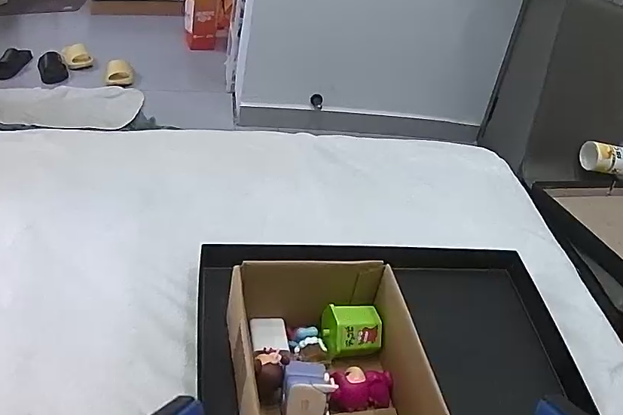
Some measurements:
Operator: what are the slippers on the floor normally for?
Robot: They're worn on the feet, usually for walking around indoors.
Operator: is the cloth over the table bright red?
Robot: No, the cloth covering the table is white.
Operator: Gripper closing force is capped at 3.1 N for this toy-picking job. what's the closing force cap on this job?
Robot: The gripper closing force is capped at 3.1 N.
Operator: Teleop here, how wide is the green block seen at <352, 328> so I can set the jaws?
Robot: About 2.4 in
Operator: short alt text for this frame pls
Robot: Open cardboard box of toys on a white-covered table
